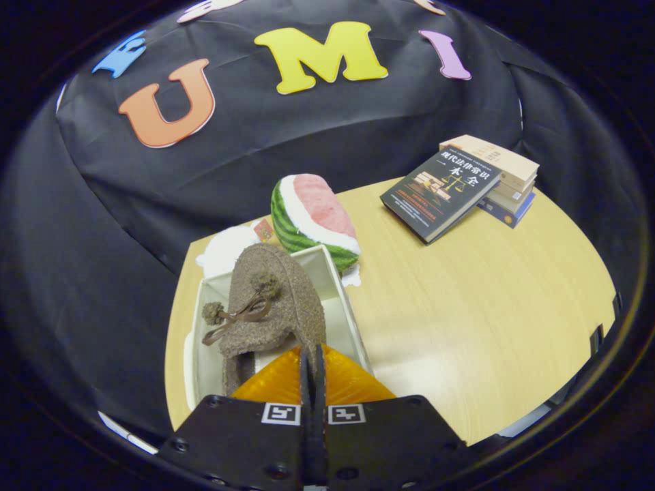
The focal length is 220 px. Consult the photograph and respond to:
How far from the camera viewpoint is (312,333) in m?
0.137

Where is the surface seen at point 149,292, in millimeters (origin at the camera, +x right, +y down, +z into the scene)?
(-732, 218, 659)

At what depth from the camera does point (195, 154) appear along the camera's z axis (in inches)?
21.26

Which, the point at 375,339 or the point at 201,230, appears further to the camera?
the point at 201,230

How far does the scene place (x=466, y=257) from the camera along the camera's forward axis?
1.273 feet

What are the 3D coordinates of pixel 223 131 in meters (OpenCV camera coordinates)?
(-0.308, -0.394, 0.519)

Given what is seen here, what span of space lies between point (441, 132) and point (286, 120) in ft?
1.846

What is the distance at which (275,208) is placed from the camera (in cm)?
43.8

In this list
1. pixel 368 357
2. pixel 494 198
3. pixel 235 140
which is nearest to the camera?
pixel 368 357

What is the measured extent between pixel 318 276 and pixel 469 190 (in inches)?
15.14

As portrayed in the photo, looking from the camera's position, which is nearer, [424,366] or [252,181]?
[424,366]

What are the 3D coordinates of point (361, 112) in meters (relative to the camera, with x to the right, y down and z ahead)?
(0.109, -0.480, 0.561)

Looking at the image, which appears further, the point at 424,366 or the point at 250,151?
the point at 250,151

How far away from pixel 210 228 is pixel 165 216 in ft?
0.645

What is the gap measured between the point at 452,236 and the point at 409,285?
176mm

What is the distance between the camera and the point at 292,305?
0.144 meters

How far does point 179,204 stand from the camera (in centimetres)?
63.8

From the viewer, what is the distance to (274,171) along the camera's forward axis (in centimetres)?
65.3

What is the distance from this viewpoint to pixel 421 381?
24.4 cm

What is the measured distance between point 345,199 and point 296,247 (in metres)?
0.313

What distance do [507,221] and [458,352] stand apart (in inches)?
14.96

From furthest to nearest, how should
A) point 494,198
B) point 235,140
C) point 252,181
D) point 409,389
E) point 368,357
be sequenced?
point 252,181 > point 235,140 > point 494,198 > point 368,357 > point 409,389

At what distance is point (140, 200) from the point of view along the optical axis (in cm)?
57.0
